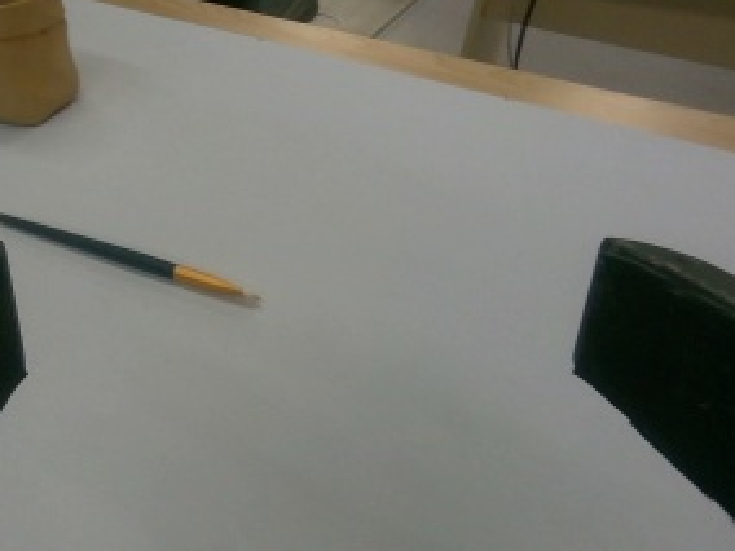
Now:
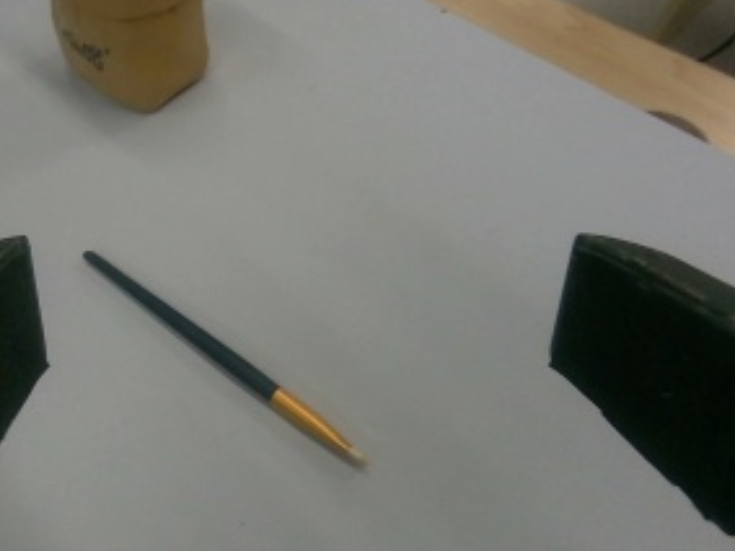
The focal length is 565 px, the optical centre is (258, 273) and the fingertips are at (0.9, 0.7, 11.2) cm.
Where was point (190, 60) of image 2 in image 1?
[64, 78]
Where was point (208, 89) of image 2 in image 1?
[82, 108]
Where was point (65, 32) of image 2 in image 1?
out of view
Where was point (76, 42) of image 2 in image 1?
out of view
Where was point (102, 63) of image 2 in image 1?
out of view
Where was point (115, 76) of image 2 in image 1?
[2, 94]
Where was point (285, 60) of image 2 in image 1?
[144, 83]
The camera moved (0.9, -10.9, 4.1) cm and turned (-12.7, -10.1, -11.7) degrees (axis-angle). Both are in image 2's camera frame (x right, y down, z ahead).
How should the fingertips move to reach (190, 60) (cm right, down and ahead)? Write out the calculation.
In image 1: (64, 78)
Lens distortion: small
Without the rotation = (64, 78) rotated by (12.7, 10.1, 11.7) degrees = (213, -94)
Shift in y = -94 - 60 = -154 px
Pixels from centre = -94 - 273 = -367 px
Depth = (focal length * move down - pixels from centre * move ahead) / shift = (565 * (-10.9) - (-367) * 4.1) / (-154) = (-6158.5 - (-1504.7)) / (-154) = -4653.8 / (-154) = 30.2 cm
Right of the camera = (x - centre x) * depth / focal length = (190 - 258) * 30.2 / 565 = -3.6 cm
Down from the camera = (y - centre y) * depth / focal length = (60 - 273) * 30.2 / 565 = -11.4 cm
From the fingertips = (right, down, depth) - fingertips = (-3.6, -11.4, 30.2) - (0.9, 0.7, 11.2) = (-4.5, -12.1, 19.0) cm
Between the fingers? no
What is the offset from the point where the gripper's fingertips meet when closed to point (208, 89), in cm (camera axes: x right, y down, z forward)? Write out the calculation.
In image 1: (82, 108)
Lens distortion: small
Without the rotation = (82, 108) rotated by (12.7, 10.1, 11.7) degrees = (226, -56)
Shift in y = -56 - 89 = -145 px
Pixels from centre = -56 - 273 = -329 px
Depth = (focal length * move down - pixels from centre * move ahead) / shift = (565 * (-10.9) - (-329) * 4.1) / (-145) = (-6158.5 - (-1348.9)) / (-145) = -4809.6 / (-145) = 33.2 cm
Right of the camera = (x - centre x) * depth / focal length = (208 - 258) * 33.2 / 565 = -2.9 cm
Down from the camera = (y - centre y) * depth / focal length = (89 - 273) * 33.2 / 565 = -10.8 cm
From the fingertips = (right, down, depth) - fingertips = (-2.9, -10.8, 33.2) - (0.9, 0.7, 11.2) = (-3.8, -11.5, 22.0) cm
Between the fingers? no
